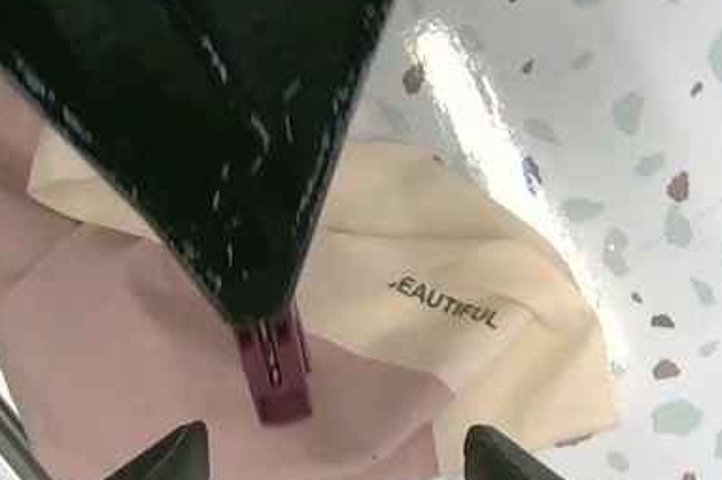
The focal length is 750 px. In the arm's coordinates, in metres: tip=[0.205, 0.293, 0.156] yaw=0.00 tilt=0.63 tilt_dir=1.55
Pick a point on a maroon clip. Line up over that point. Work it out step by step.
Maroon clip: at (275, 356)
Spot straight below the gripper: (333, 310)
Error right in the picture ≈ -0.012 m
Error up in the picture ≈ 0.016 m (measured in the arm's xy plane; from this camera angle, the point appears below the landing spot)
Picture right, in the arm's axes = (cos(yaw), sin(yaw)) = (cos(0.00), sin(0.00)) = (1.000, 0.000)
Picture up, in the arm's axes = (-sin(yaw), cos(yaw)) = (0.000, 1.000)
Move = error right * picture right + error up * picture up = -0.012 * (1.000, 0.000) + 0.016 * (0.000, 1.000) = (-0.012, 0.016) m
Target = tip + move = (0.205, 0.293) + (-0.012, 0.016) = (0.193, 0.309) m
Distance to move = sqrt((-0.012)^2 + 0.016^2) = 0.02000 m
Lined up to begin with (within 0.02 m)? 0.02000 >= 0.02, so no
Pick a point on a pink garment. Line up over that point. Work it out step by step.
Pink garment: at (114, 352)
Spot straight below the gripper: (333, 310)
Error right in the picture ≈ -0.075 m
Error up in the picture ≈ -0.009 m
Picture right, in the arm's axes = (cos(yaw), sin(yaw)) = (cos(0.00), sin(0.00)) = (1.000, 0.000)
Picture up, in the arm's axes = (-sin(yaw), cos(yaw)) = (0.000, 1.000)
Move = error right * picture right + error up * picture up = -0.075 * (1.000, 0.000) + (-0.009) * (0.000, 1.000) = (-0.075, -0.009) m
Target = tip + move = (0.205, 0.293) + (-0.075, -0.009) = (0.130, 0.284) m
Distance to move = sqrt((-0.075)^2 + (-0.009)^2) = 0.076 m
Lined up to begin with (within 0.02 m)? 0.076 >= 0.02, so no
